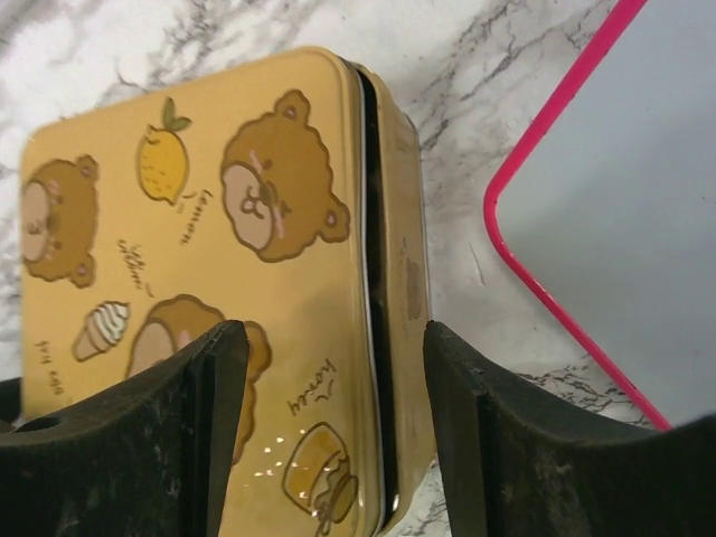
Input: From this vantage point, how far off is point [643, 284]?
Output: About 153 mm.
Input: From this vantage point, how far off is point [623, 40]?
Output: About 125 mm.
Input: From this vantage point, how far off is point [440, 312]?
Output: About 227 mm.
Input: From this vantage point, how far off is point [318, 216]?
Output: About 173 mm.
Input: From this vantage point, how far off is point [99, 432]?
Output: About 66 mm.
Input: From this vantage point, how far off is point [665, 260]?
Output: About 144 mm.
